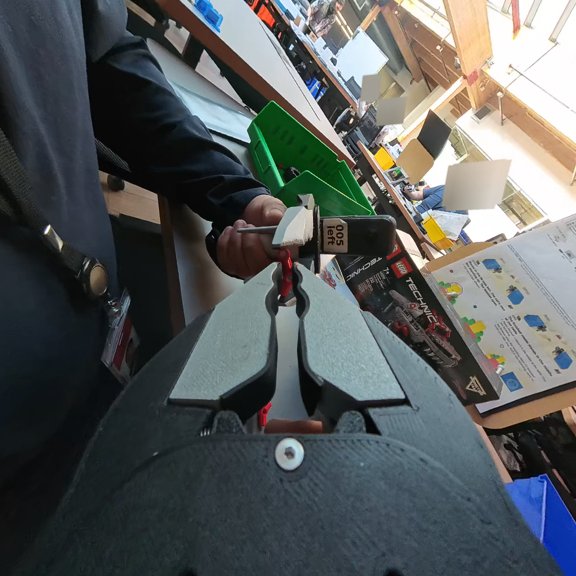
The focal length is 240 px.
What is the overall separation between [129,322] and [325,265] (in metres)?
0.35

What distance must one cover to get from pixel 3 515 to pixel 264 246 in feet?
0.88

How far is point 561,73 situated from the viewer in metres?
4.28

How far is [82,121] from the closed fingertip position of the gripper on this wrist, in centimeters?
18.3

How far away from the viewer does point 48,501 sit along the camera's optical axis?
0.597 feet

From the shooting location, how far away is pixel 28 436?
14.7 centimetres

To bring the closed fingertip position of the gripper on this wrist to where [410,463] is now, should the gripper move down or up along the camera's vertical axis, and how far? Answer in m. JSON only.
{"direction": "down", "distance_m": 0.049}

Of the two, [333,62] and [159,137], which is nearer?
[159,137]

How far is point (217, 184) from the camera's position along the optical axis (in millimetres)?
274

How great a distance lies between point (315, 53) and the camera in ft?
8.67

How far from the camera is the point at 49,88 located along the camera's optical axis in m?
0.14

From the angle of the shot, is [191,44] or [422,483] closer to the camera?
[422,483]

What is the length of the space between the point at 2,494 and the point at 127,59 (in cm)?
38.9

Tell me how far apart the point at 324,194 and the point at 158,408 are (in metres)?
0.48

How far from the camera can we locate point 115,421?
59 mm

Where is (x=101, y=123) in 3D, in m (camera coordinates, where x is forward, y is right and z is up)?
(0.265, -0.205, 0.180)

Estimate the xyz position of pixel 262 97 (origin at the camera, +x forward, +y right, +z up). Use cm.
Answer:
(68.0, -7.1, 53.4)

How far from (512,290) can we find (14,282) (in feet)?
2.32

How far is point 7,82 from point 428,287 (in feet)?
1.61

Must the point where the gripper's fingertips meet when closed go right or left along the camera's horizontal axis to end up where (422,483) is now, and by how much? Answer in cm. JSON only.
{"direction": "right", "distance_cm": 2.6}

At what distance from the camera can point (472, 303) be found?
509mm

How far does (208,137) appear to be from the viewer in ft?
0.97

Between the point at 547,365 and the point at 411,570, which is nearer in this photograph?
the point at 411,570

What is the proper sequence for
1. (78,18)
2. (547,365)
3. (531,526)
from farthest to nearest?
1. (547,365)
2. (531,526)
3. (78,18)

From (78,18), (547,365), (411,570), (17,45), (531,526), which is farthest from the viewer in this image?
(547,365)

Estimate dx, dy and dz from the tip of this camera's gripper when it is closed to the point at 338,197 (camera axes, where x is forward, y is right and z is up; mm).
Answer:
(350, 106, 173)

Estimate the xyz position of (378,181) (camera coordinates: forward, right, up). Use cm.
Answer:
(222.0, 83.4, 97.4)
